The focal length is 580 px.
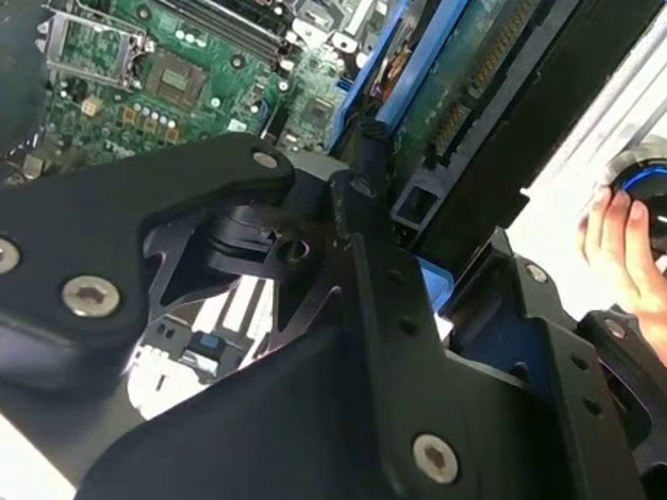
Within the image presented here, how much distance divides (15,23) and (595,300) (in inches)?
20.94

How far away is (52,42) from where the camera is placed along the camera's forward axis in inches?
16.67

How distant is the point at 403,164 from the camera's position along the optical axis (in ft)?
0.419

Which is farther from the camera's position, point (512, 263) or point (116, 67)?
point (116, 67)

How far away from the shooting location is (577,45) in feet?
0.319

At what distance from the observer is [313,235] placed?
0.112 metres

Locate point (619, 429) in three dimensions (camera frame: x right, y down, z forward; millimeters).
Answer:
(41, 26, 81)

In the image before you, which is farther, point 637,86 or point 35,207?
point 637,86

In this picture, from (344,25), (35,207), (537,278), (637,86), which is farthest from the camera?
(637,86)

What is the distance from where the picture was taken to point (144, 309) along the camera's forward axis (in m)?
0.071

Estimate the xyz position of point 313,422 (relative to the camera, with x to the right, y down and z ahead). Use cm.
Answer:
(-0.2, 2.1, 7.2)

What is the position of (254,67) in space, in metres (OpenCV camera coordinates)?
(-0.060, -0.139, 0.434)

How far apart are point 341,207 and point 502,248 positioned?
0.131 ft

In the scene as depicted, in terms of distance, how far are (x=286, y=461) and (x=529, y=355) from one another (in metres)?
0.050

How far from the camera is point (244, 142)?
0.372 ft

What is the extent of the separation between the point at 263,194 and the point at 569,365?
61 mm

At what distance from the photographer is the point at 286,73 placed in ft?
1.367

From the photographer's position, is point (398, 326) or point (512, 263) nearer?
point (398, 326)

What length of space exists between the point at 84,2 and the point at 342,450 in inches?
17.56

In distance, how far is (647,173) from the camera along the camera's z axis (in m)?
0.431

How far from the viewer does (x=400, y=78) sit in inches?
5.89

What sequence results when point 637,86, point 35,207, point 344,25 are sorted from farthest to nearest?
point 637,86, point 344,25, point 35,207

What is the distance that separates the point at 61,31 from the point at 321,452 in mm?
447
